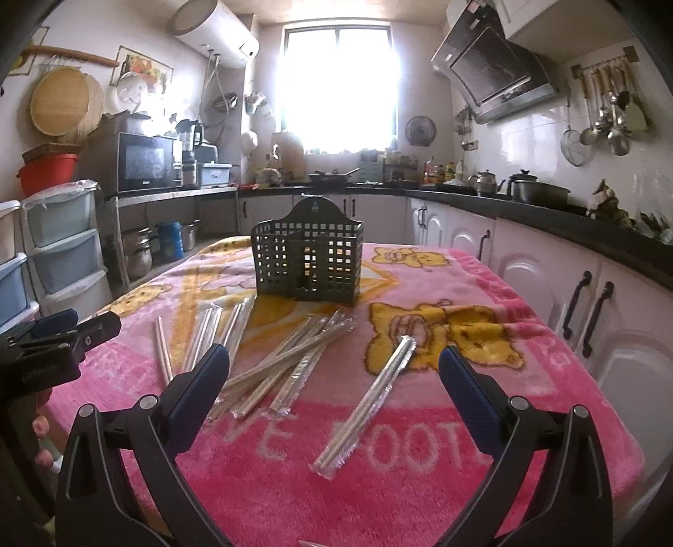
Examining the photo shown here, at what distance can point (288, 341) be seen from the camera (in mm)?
304

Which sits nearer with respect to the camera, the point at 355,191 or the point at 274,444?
the point at 274,444

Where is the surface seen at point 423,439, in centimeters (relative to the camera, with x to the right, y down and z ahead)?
(7.1, 13.0, 16.7)

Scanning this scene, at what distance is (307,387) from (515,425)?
0.679 ft

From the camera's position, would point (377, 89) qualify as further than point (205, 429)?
Yes

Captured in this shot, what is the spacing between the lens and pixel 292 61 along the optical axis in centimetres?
197.0

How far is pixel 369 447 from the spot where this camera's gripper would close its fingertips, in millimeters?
104

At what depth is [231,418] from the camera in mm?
186

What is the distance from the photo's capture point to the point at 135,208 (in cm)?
115.9

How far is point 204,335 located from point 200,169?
4.751ft

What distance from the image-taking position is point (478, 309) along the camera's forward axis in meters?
0.355

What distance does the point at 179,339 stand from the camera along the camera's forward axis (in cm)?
29.3

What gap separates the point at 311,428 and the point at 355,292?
24.6cm

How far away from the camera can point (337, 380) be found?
9.54 inches

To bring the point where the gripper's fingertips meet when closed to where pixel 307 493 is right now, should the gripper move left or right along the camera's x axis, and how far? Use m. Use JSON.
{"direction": "left", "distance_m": 0.019}

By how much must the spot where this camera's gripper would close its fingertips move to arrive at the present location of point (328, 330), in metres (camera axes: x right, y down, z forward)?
(-0.008, 0.031, 0.193)

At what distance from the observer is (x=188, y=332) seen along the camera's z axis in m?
0.311

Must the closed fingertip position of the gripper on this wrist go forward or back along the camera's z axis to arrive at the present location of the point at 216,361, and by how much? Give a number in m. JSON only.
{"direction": "back", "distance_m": 0.035}

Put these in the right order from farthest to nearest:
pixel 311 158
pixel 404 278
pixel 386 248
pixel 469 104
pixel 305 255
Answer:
pixel 311 158 > pixel 469 104 > pixel 386 248 > pixel 404 278 > pixel 305 255

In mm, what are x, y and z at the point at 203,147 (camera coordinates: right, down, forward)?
(-951, -943, 1533)

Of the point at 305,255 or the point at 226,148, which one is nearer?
the point at 305,255

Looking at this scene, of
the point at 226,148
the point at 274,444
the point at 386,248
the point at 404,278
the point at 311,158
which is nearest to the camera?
the point at 274,444

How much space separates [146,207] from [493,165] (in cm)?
226.9

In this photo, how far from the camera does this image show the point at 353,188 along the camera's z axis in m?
1.750

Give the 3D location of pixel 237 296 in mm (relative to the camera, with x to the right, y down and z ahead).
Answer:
(-167, 33, 425)

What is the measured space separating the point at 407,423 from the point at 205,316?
0.316 meters

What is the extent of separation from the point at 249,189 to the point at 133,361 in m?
1.780
